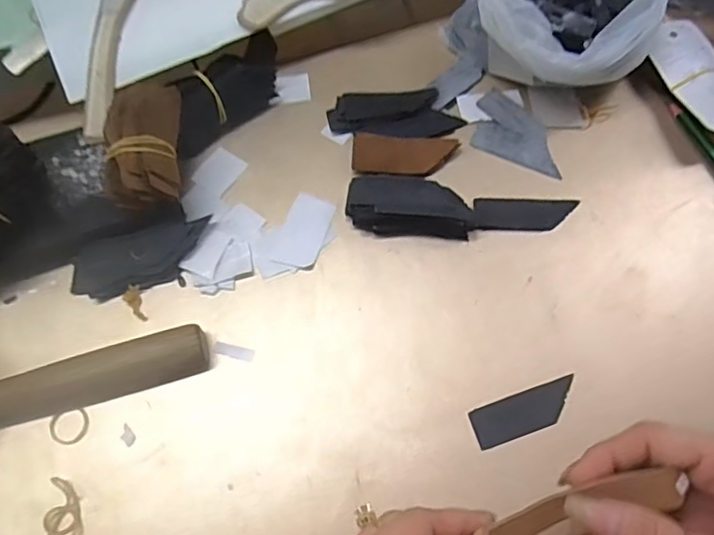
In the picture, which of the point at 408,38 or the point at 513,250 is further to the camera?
the point at 408,38

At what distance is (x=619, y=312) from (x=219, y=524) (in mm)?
258

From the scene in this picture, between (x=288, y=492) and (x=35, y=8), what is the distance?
1.173 ft

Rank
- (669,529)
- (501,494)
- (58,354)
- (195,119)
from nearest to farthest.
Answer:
(669,529)
(501,494)
(58,354)
(195,119)

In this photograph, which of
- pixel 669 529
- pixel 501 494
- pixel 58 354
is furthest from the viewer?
pixel 58 354

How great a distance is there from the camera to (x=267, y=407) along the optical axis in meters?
0.334

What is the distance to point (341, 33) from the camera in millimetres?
440

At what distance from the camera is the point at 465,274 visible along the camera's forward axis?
36.2 cm

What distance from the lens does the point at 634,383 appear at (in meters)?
0.329

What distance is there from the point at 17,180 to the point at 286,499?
235 millimetres

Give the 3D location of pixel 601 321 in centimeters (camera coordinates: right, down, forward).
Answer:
(14.9, 3.3, 34.5)

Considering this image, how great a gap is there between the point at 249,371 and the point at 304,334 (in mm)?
38

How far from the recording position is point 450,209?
1.179 feet

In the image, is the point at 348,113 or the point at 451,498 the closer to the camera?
the point at 451,498

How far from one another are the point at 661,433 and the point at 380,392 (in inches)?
5.97

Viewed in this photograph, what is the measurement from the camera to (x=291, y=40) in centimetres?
43.7

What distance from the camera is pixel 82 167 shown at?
1.236 feet

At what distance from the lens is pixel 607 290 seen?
35.3cm

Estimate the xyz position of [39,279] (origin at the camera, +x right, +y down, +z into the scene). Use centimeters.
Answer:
(-19.2, 0.7, 37.0)

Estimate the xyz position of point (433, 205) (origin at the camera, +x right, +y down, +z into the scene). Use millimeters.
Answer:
(47, -39, 359)

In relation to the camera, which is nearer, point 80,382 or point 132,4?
point 80,382

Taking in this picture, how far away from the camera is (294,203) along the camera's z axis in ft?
1.267

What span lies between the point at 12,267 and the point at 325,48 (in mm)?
258
